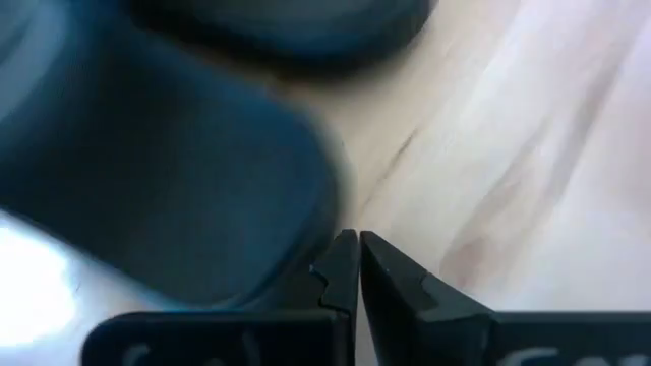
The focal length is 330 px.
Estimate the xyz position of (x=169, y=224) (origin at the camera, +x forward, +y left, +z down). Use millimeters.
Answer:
(119, 58, 14)

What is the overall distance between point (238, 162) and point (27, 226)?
3.54 inches

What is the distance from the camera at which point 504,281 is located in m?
0.108

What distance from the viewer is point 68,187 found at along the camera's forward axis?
129mm

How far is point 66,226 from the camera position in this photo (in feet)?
0.411

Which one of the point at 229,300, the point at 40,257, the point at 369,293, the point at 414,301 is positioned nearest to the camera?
the point at 414,301

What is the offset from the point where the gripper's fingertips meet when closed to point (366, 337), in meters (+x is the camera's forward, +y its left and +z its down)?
(0.000, -0.003, 0.032)

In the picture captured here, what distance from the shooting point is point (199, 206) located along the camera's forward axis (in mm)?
120

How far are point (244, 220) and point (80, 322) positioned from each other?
0.255 feet

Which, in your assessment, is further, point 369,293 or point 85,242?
point 85,242

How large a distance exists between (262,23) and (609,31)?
14.6 centimetres

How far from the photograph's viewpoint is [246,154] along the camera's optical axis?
12.6 cm

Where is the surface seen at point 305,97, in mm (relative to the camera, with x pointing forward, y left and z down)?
(149, 10, -40)

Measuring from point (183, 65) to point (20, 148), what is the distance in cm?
7.4

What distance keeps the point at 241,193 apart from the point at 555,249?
0.110 meters

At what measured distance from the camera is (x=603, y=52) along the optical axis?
0.436ft

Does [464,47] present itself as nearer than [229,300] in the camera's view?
No

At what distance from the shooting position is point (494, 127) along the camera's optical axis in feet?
0.428

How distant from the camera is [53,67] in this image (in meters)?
0.143

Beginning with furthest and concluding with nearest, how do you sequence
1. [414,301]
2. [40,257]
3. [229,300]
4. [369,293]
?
[40,257] > [229,300] > [369,293] > [414,301]

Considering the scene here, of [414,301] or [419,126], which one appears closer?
[414,301]

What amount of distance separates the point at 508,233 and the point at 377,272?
0.205ft

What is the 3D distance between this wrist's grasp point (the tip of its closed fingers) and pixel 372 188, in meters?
0.029

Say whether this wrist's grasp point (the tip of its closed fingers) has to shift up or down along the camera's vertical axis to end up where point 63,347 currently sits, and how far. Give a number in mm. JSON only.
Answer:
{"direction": "down", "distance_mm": 44}

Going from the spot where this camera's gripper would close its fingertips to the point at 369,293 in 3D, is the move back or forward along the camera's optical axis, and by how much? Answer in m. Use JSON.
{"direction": "back", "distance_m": 0.025}

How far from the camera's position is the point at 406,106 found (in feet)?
0.466

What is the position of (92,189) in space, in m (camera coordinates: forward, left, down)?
(0.127, 0.092, 0.001)
